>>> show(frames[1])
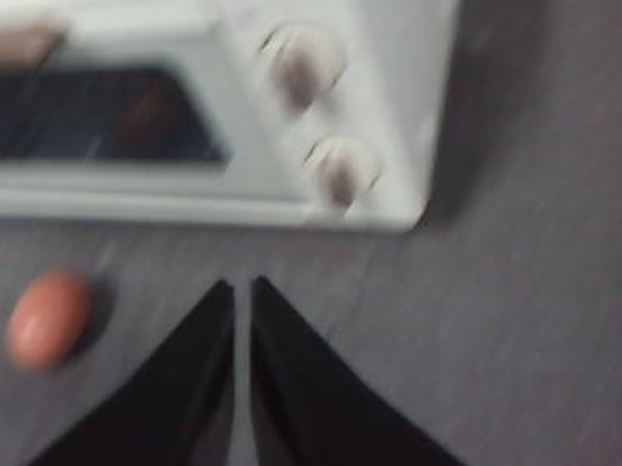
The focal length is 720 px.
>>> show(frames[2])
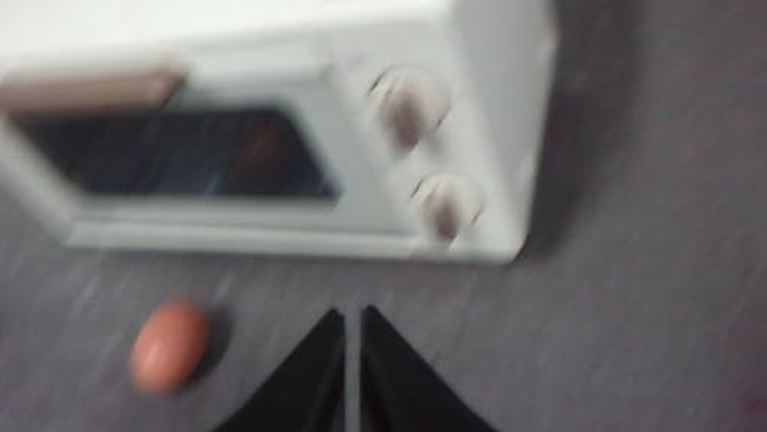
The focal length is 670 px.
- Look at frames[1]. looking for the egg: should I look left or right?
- left
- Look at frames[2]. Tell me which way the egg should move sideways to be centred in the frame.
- right
